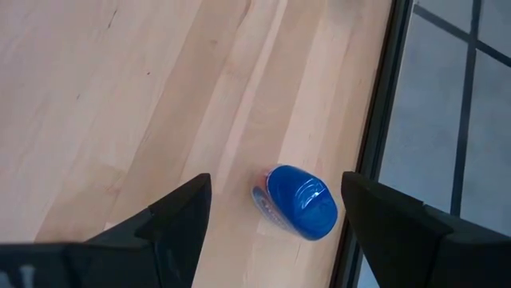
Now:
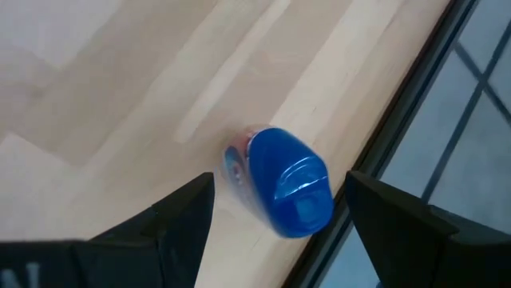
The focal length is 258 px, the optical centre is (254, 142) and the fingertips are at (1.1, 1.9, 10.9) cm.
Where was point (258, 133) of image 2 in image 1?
[272, 172]
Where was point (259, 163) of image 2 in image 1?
[277, 192]
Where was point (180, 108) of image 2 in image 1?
[211, 169]
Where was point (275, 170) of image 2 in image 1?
[290, 194]
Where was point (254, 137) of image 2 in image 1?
[269, 175]
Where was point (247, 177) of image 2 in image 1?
[272, 205]
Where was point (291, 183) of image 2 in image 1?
[303, 199]
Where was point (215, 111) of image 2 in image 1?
[236, 163]
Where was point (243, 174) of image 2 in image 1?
[270, 204]
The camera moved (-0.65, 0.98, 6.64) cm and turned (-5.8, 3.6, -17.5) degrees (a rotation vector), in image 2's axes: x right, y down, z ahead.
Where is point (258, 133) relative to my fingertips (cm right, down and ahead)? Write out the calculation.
Same point in image 1: (272, 172)
Lens distortion: small, but the point shifts too little to triangulate reliably
Depth by eye ≈ 15.9 cm
Right of the camera = (x - centre x) · depth / focal length = (258 - 254) · 15.9 / 258 = 0.2 cm
Down from the camera = (y - centre y) · depth / focal length = (133 - 142) · 15.9 / 258 = -0.6 cm
Offset = (right, down, depth) - fingertips = (0.2, -0.6, 15.9) - (1.1, 1.9, 10.9) = (-0.9, -2.5, 5.0) cm
Between the fingers? no
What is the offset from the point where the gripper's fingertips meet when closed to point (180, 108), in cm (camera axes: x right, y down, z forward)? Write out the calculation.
Same point in image 1: (211, 169)
Lens distortion: small
Corrected for the turn = (211, 169) rotated by (5.8, -3.6, 17.5) degrees = (192, 127)
Parallax in y = 127 - 108 = 19 px
Pixels from centre = 127 - 142 = -15 px
Depth = (focal length · move down - pixels from centre · move ahead) / parallax = (258 · 0.98 - (-15) · 6.64) / 19 = (252.84 - (-99.6)) / 19 = 352.44 / 19 = 18.5 cm
Right of the camera = (x - centre x) · depth / focal length = (180 - 254) · 18.5 / 258 = -5.3 cm
Down from the camera = (y - centre y) · depth / focal length = (108 - 142) · 18.5 / 258 = -2.4 cm
Offset = (right, down, depth) - fingertips = (-5.3, -2.4, 18.5) - (1.1, 1.9, 10.9) = (-6.4, -4.3, 7.6) cm
Between the fingers? no
